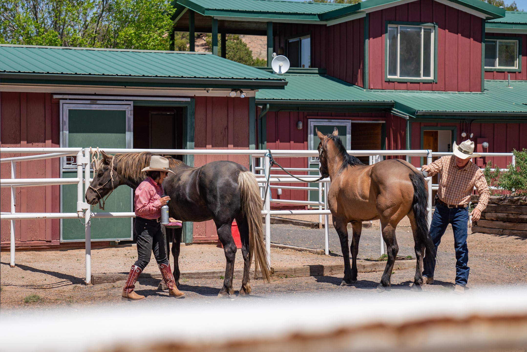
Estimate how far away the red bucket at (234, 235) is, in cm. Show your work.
Edges: (235, 221), (235, 245)
Actual size ≈ 30.8 cm
Apparent size = 245 - 221 = 24 px
Focal length ≈ 1090 px
Depth = focal length × actual size / apparent size = 1090 × 30.8 / 24 = 1398.8 cm
